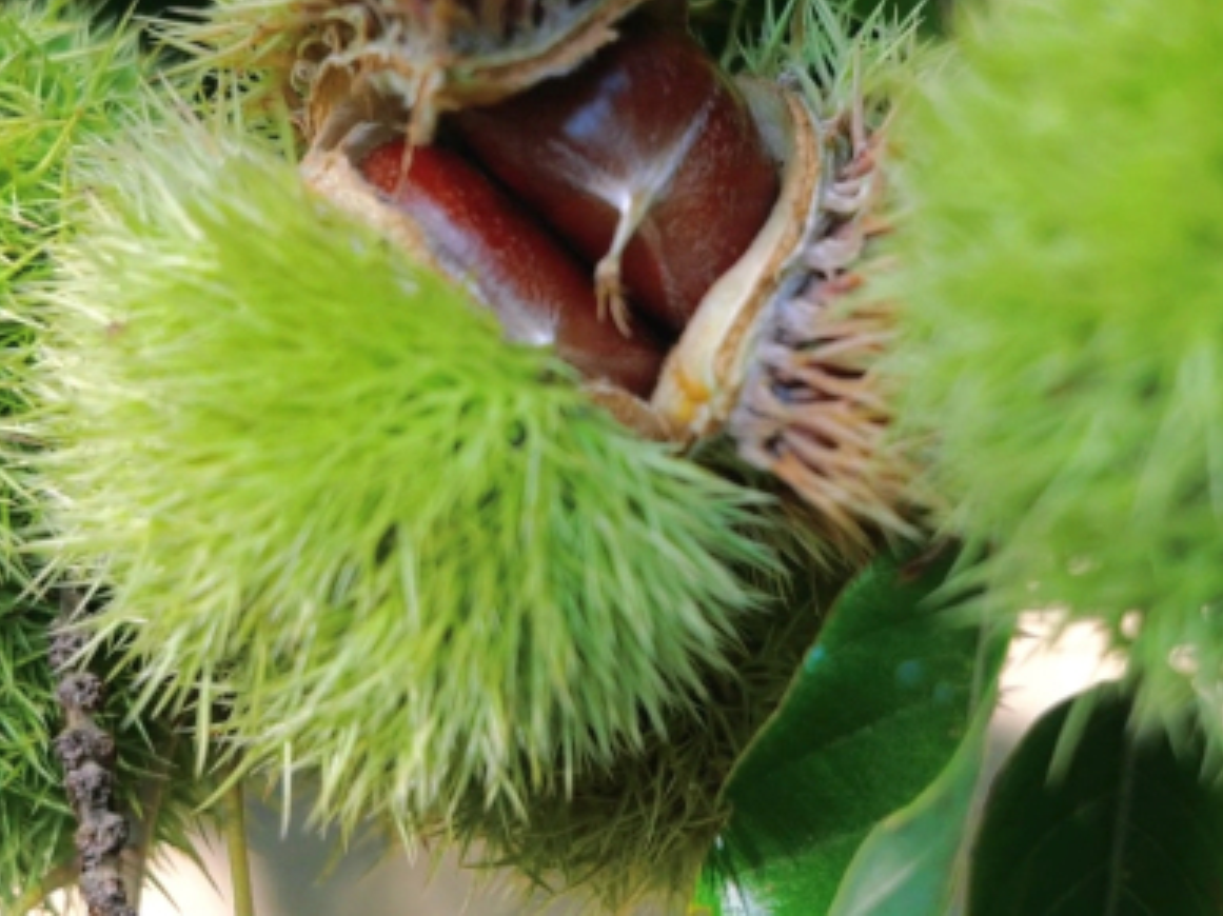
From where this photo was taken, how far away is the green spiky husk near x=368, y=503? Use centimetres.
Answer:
~14 cm
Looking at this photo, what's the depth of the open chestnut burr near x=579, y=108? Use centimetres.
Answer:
~16 cm
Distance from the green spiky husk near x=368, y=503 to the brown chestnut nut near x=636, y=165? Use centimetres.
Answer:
~3 cm
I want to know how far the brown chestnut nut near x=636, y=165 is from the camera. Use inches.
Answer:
~6 in
